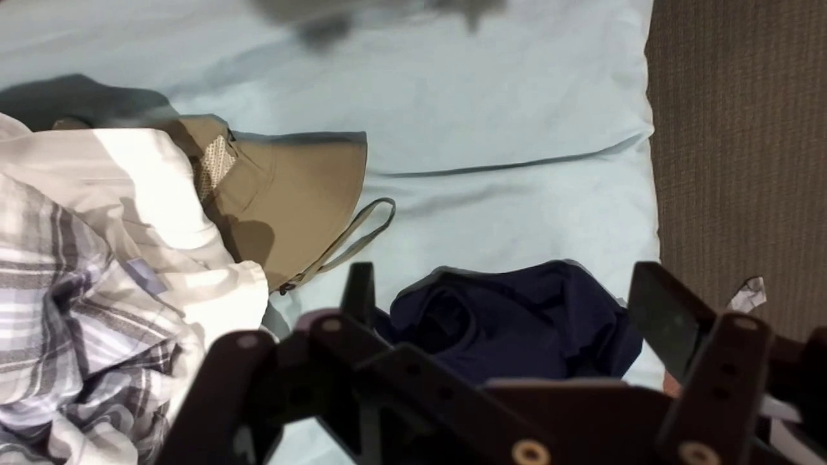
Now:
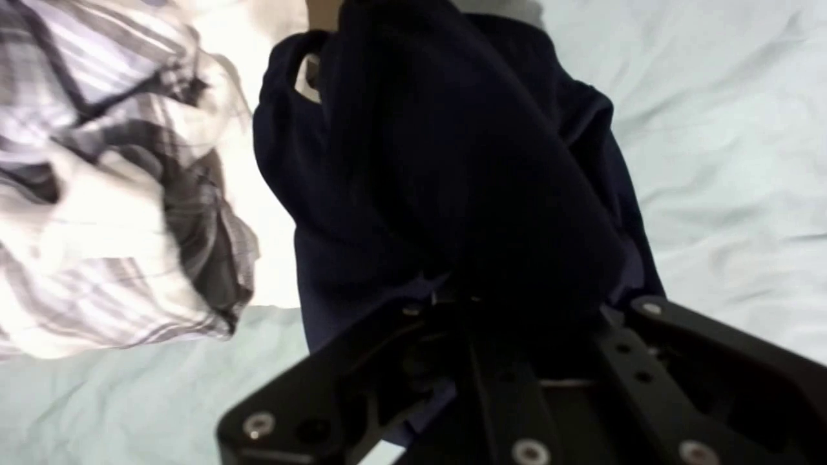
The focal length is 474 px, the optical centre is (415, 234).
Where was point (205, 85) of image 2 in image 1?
[180, 350]
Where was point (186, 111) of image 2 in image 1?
[164, 380]
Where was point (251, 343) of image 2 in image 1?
out of view
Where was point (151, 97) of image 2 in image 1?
[141, 371]
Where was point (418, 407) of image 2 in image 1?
on the gripper
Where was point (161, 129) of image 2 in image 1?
[140, 390]
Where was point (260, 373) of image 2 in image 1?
out of view
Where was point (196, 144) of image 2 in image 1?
[163, 398]
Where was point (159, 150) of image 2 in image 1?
[134, 406]
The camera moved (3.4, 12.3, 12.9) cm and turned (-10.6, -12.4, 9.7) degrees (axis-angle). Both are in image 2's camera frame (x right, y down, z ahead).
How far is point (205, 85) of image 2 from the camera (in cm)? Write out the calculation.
In image 1: (180, 350)
Lens distortion: small
Without the rotation = (180, 350) rotated by (10.6, 12.4, -9.7) degrees = (315, 281)
Disparity in y = 281 - 85 = 196 px
Pixels from centre = 281 - 234 = 47 px
Depth = (focal length × move down - pixels from centre × move ahead) / disparity = (474 × 12.3 - 47 × 12.9) / 196 = (5830.2 - 606.3) / 196 = 5223.9 / 196 = 26.7 cm
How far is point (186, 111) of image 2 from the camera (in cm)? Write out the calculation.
In image 1: (164, 380)
Lens distortion: small
Without the rotation = (164, 380) rotated by (10.6, 12.4, -9.7) degrees = (308, 308)
Disparity in y = 308 - 111 = 197 px
Pixels from centre = 308 - 234 = 74 px
Depth = (focal length × move down - pixels from centre × move ahead) / disparity = (474 × 12.3 - 74 × 12.9) / 197 = (5830.2 - 954.6) / 197 = 4875.6 / 197 = 24.7 cm
